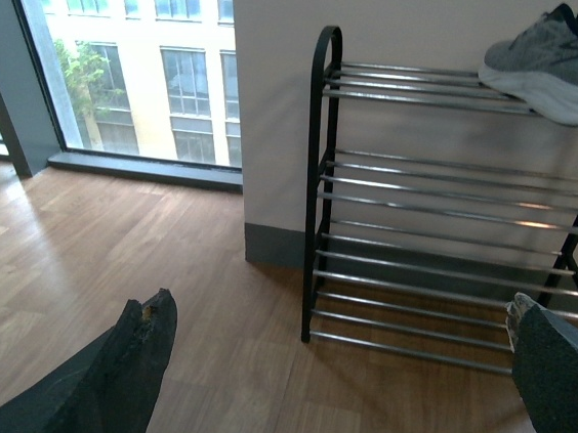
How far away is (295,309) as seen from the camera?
838 millimetres

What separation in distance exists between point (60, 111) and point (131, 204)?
0.526 metres

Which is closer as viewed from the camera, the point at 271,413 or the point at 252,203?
the point at 271,413

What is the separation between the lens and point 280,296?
876 millimetres

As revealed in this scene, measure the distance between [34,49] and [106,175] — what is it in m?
0.456

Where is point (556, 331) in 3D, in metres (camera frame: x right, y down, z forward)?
(0.054, 0.023, 0.079)

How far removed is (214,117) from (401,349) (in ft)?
3.177

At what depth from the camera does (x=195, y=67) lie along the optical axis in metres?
1.307

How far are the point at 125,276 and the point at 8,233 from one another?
41.9 cm

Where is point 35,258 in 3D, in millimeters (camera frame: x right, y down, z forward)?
(-627, 104, 1024)

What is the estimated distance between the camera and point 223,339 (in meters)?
0.779

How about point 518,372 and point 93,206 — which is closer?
point 518,372

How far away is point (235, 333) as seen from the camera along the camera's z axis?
790mm

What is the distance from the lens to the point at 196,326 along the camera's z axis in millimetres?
810

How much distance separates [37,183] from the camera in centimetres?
135.2

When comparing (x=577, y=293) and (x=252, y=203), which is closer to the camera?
(x=577, y=293)

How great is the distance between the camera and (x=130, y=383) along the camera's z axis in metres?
0.079

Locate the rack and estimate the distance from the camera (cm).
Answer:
(312, 203), 63.2 cm
